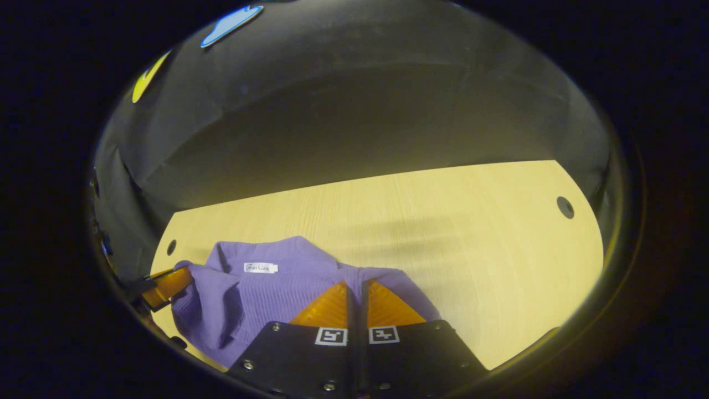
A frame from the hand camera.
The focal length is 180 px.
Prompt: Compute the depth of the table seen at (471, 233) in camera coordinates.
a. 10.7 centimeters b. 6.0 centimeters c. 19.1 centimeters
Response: c

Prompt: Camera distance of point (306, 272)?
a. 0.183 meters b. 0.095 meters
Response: a

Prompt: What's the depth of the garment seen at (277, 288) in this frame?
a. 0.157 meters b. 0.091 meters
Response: a

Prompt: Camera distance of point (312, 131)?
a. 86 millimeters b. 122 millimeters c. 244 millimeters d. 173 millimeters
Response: c

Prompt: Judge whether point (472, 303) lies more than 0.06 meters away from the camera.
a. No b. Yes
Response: b

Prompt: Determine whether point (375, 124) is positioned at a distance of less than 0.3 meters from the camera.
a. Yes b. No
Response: a

